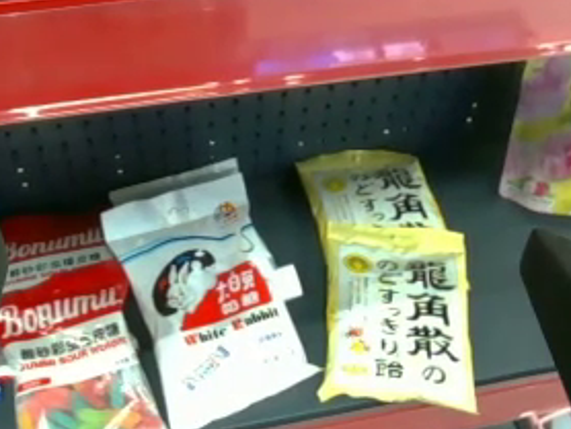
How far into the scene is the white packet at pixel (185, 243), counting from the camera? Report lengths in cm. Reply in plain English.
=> From the lens, the white packet at pixel (185, 243) is about 62.2 cm away.
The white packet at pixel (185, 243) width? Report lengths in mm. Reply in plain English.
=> The width of the white packet at pixel (185, 243) is 121 mm.
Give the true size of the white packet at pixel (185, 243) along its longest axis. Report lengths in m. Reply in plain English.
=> The real-world length of the white packet at pixel (185, 243) comes to approximately 0.207 m.
